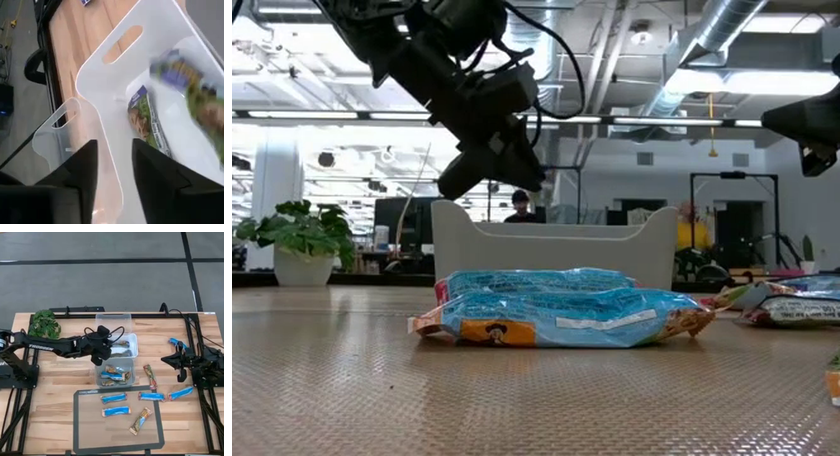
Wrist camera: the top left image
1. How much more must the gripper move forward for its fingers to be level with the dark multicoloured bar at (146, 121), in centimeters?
12.3 centimeters
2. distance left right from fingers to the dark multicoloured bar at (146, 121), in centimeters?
4.6 centimeters to the right
